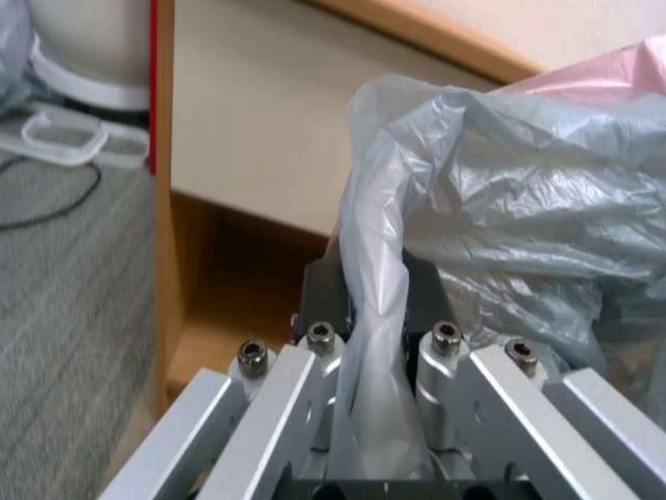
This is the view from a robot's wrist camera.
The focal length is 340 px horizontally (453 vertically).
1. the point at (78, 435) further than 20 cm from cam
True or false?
true
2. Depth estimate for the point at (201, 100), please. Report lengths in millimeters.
277 mm
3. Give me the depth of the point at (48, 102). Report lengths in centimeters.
82.4 cm
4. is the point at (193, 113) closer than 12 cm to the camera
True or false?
false
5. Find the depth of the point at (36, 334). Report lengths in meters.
0.477 m
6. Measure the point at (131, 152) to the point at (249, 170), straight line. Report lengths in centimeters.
68.1 cm
